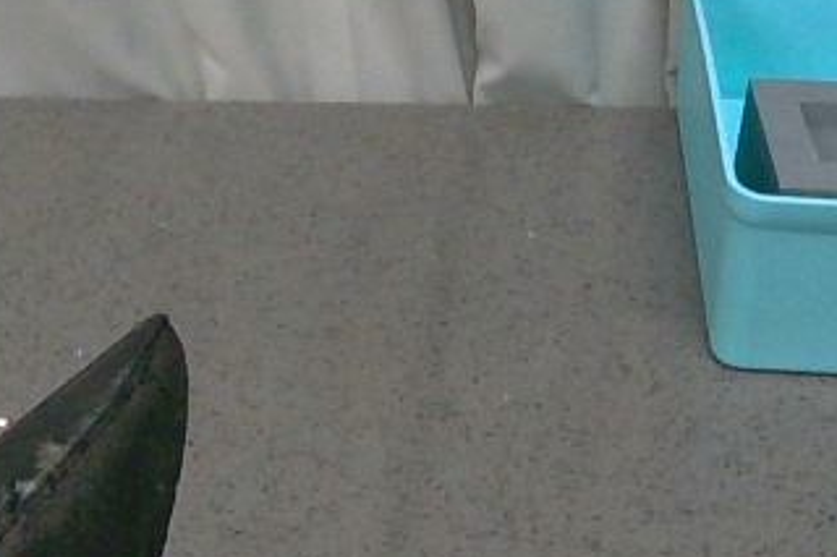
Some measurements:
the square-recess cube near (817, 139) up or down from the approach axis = down
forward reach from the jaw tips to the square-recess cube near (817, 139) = 34cm
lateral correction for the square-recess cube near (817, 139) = right
